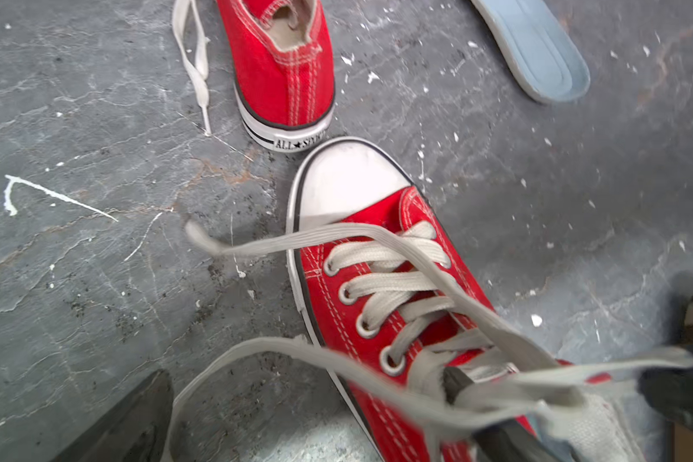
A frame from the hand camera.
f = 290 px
Query: Say the insole at pixel 543,57 is blown rightward. Does it drift toward the edge or the middle of the image?
Options: the middle | the edge
Result: the edge
Query: If this photo were flipped vertically, top to bottom, would the insole at pixel 543,57 be on the right or left side of the shoe at pixel 271,8?
Options: left | right
Result: right
